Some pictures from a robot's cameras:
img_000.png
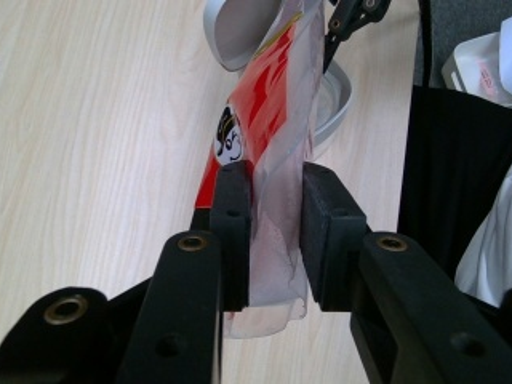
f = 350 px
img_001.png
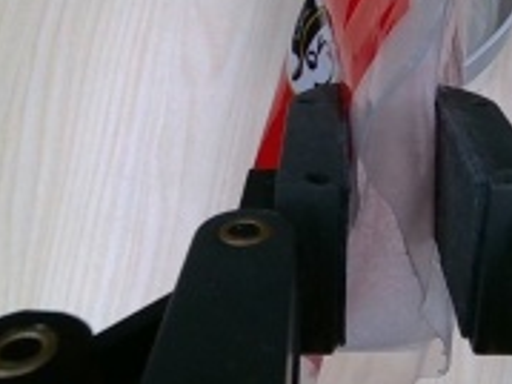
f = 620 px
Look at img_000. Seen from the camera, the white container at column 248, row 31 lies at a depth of 27 centimetres.
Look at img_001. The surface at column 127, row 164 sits 39 centimetres from the camera.
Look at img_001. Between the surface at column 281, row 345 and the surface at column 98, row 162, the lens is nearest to the surface at column 281, row 345.
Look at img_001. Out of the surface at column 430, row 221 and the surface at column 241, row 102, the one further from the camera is the surface at column 241, row 102.
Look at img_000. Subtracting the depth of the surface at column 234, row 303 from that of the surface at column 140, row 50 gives 32 centimetres.
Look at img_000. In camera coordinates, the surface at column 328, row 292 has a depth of 9 centimetres.
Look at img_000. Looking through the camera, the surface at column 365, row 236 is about 8 centimetres away.
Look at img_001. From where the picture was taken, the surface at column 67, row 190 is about 40 centimetres away.
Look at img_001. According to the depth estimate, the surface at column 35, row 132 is 41 centimetres from the camera.
